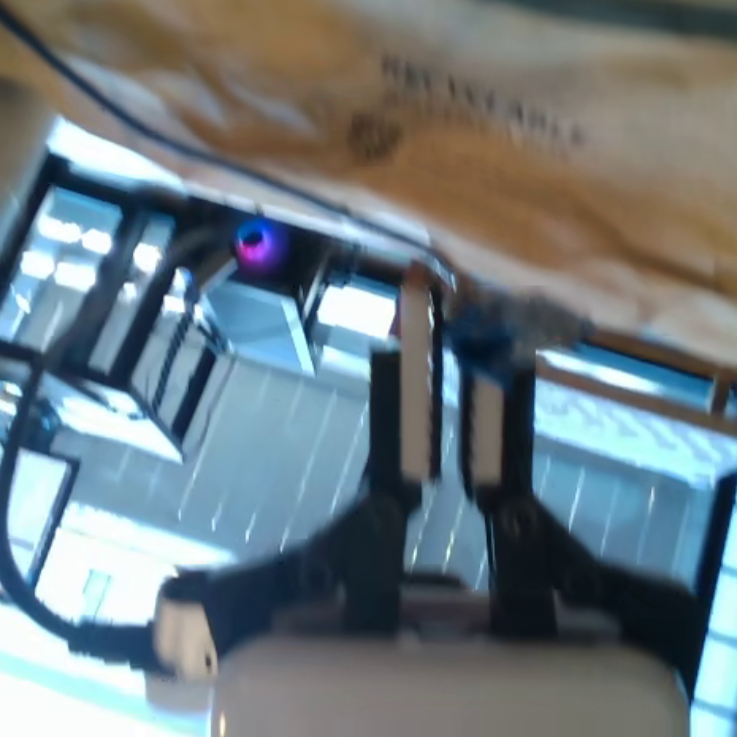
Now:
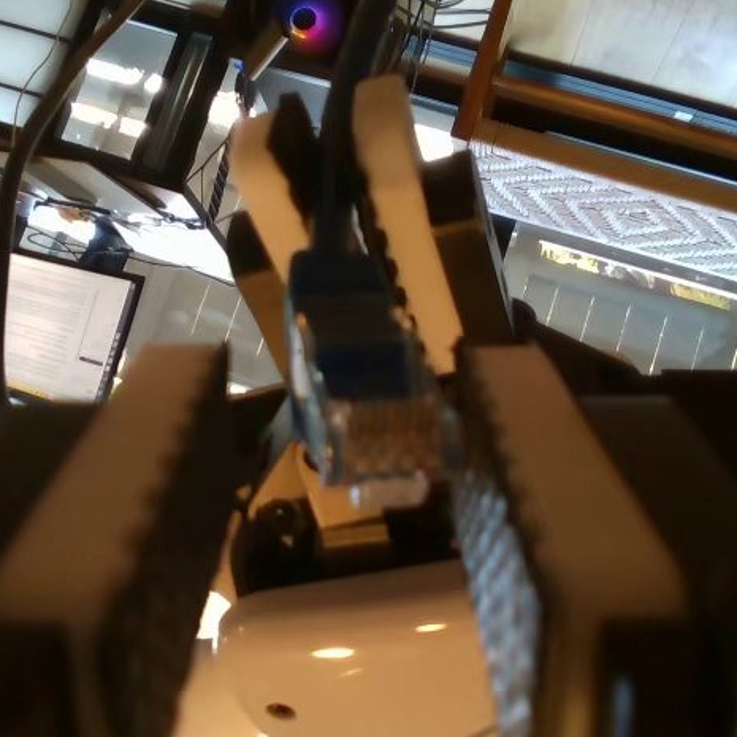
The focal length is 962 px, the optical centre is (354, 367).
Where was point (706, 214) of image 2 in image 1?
[621, 411]
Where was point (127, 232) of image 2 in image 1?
[63, 411]
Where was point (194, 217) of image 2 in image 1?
[136, 411]
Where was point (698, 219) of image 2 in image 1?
[614, 414]
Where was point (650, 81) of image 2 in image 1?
hidden
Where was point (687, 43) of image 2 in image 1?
hidden
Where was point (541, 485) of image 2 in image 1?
on the gripper
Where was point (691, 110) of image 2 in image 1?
hidden
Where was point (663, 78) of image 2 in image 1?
hidden
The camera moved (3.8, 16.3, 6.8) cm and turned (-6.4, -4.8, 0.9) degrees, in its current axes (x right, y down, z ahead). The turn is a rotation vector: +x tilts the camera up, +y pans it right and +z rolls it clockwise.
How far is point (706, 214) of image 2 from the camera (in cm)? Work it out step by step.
Match in image 1: (621, 411)
Lens distortion: small
With the camera's turn undone = (621, 411) rotated by (6.4, 4.8, -0.9) degrees = (710, 298)
Disparity in y = 298 − 214 = 84 px
Pixels from centre = 298 − 367 = -69 px
Depth = (focal length × move down − pixels from centre × move ahead) / disparity = (962 × 16.3 − (-69) × 6.8) / 84 = (15680.6 − (-469.2)) / 84 = 16149.8 / 84 = 192.3 cm
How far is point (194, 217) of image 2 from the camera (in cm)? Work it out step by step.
Match in image 1: (136, 411)
Lens distortion: small
With the camera's turn undone = (136, 411) rotated by (6.4, 4.8, -0.9) degrees = (219, 306)
Disparity in y = 306 − 217 = 89 px
Pixels from centre = 306 − 367 = -61 px
Depth = (focal length × move down − pixels from centre × move ahead) / disparity = (962 × 16.3 − (-61) × 6.8) / 89 = (15680.6 − (-414.8)) / 89 = 16095.4 / 89 = 180.8 cm
